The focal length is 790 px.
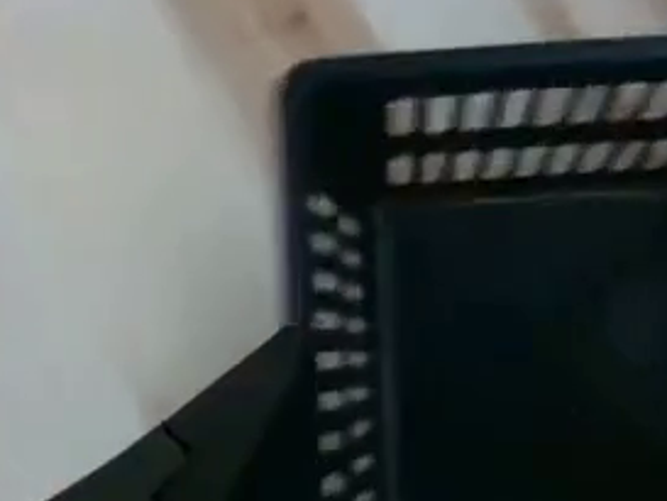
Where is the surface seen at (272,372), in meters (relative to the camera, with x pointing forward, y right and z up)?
(0.089, -0.007, -0.014)

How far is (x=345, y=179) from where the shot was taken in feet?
0.528

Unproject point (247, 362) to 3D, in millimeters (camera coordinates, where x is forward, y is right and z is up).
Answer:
(94, -10, -13)

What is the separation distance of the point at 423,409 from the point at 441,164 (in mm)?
54

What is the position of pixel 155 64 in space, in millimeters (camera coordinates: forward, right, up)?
(194, -44, 46)

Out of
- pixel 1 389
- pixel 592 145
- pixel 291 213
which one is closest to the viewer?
pixel 291 213

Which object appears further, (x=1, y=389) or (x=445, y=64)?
(x=1, y=389)

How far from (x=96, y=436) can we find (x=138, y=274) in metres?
0.038

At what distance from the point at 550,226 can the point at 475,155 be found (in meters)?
0.030

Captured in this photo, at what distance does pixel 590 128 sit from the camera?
0.155 meters

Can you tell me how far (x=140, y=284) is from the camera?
0.610ft

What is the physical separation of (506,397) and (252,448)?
0.379 ft

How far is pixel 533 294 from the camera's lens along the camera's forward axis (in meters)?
0.178

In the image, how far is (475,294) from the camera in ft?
0.587

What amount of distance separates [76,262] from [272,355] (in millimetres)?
108

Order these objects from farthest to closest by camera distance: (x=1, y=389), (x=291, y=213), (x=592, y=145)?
(x=1, y=389) > (x=592, y=145) > (x=291, y=213)

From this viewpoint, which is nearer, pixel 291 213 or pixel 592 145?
pixel 291 213

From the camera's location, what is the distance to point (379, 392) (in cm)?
17.6

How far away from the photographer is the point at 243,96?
0.191 metres

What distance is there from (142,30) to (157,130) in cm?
2.6

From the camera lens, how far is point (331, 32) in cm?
19.2

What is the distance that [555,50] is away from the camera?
131 mm

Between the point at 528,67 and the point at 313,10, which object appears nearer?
the point at 528,67
